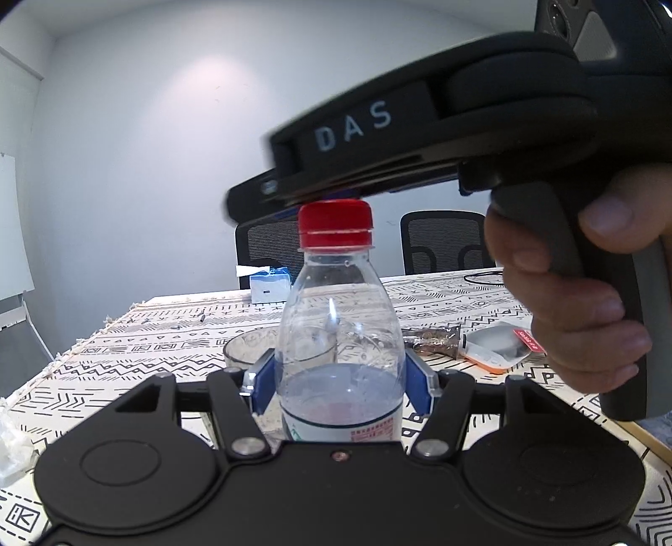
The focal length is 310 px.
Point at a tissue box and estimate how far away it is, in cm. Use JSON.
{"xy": [271, 287], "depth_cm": 76.5}
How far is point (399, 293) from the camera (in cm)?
78.0
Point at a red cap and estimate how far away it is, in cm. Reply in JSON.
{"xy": [337, 222], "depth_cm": 11.9}
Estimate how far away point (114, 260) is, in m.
1.653
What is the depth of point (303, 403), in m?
0.117
